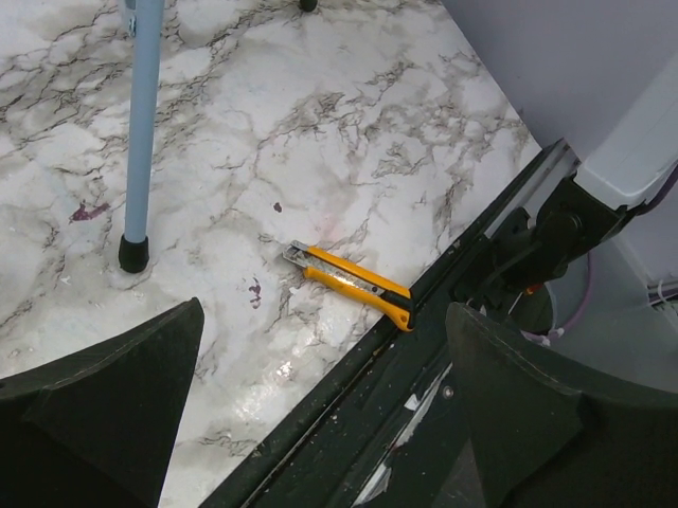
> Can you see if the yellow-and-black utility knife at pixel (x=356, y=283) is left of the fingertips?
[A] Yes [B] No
[B] No
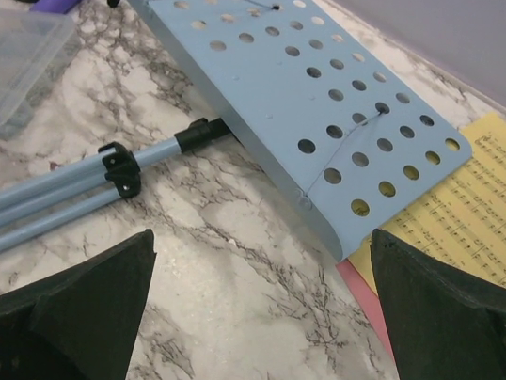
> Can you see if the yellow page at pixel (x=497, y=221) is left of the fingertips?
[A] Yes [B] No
[B] No
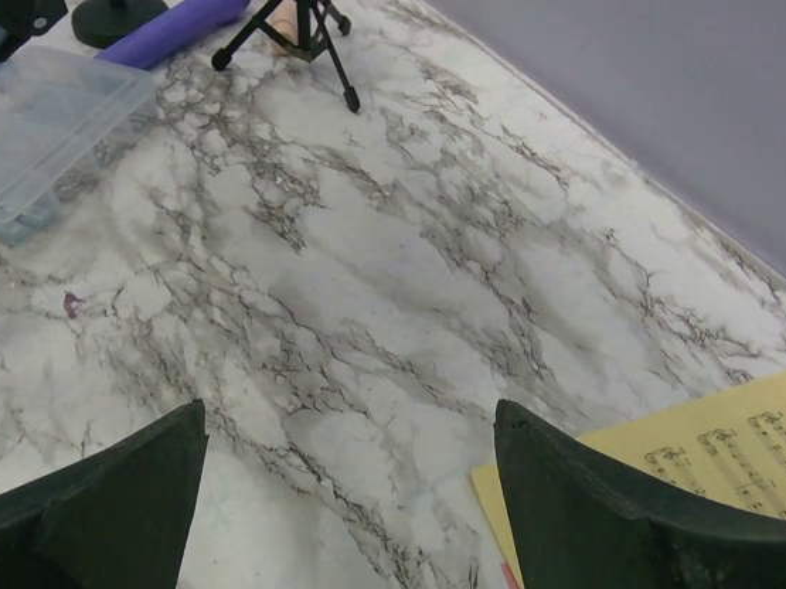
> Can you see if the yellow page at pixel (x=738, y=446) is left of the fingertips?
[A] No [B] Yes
[A] No
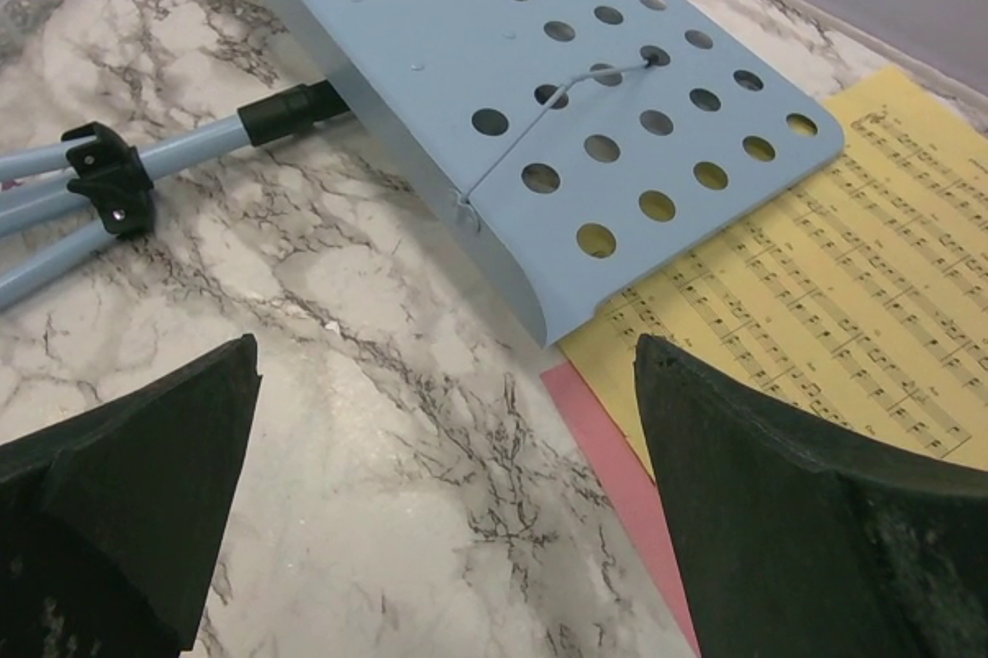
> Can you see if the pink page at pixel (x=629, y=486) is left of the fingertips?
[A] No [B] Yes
[A] No
